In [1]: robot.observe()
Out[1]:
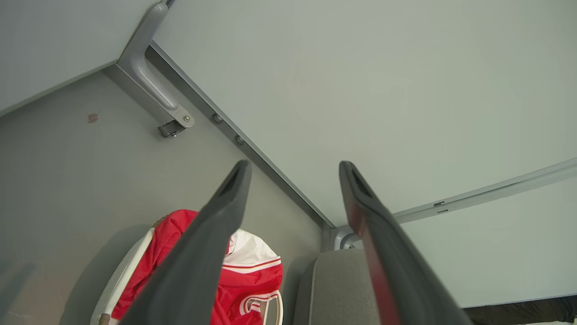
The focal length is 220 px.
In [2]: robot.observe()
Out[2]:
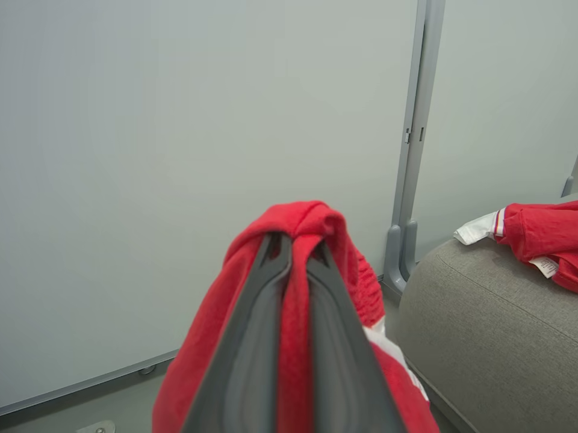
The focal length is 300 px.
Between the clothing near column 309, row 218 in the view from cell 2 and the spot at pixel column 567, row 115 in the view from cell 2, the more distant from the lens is the spot at pixel column 567, row 115 in the view from cell 2.
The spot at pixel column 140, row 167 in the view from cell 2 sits 465mm from the camera.
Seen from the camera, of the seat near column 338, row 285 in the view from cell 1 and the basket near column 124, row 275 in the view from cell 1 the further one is the seat.
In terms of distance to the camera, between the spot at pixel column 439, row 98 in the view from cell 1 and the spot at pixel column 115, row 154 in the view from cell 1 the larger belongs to the spot at pixel column 439, row 98 in the view from cell 1.
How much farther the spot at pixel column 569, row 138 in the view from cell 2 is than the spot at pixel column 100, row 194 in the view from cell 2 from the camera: 639mm.
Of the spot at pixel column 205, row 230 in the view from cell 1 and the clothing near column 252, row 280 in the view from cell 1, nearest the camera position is the spot at pixel column 205, row 230 in the view from cell 1.
